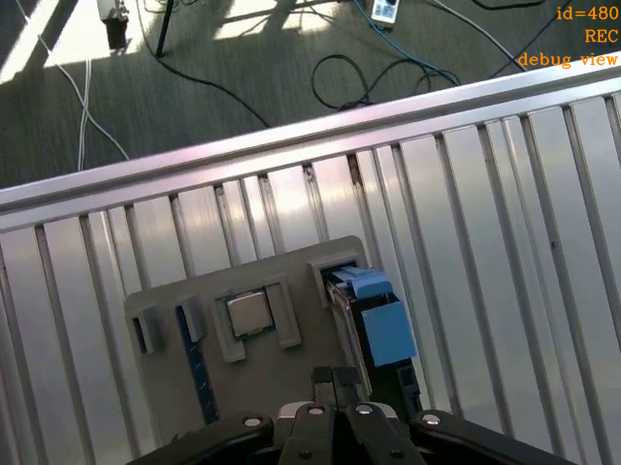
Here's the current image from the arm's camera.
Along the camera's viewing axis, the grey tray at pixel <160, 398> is 32.5 centimetres out.
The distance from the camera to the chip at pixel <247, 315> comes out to 31.5 centimetres.
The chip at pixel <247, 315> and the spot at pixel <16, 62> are 136.6 centimetres apart.
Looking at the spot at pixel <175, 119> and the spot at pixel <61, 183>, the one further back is the spot at pixel <175, 119>.
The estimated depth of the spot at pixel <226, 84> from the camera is 119.0 centimetres.
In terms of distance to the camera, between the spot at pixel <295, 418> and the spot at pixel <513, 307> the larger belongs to the spot at pixel <513, 307>.
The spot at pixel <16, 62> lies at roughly 118.5 centimetres from the camera.
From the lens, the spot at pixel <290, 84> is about 119.3 centimetres away.
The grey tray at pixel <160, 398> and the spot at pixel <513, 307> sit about 31.7 centimetres from each other.
